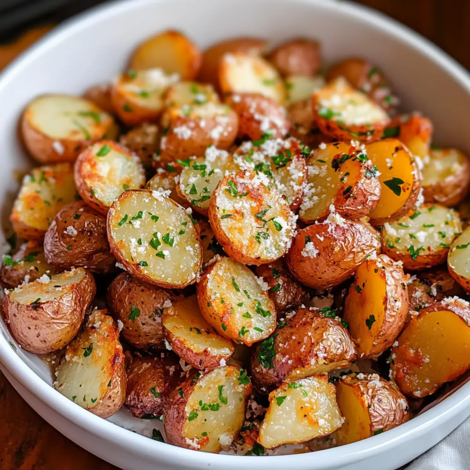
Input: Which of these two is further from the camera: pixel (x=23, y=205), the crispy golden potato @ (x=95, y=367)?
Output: pixel (x=23, y=205)
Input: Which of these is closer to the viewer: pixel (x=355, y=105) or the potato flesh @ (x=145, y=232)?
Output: the potato flesh @ (x=145, y=232)
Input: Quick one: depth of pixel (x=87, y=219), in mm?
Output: about 378 millimeters
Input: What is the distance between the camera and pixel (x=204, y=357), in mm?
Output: about 344 millimeters
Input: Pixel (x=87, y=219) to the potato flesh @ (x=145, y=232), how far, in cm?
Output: about 3.5 centimeters
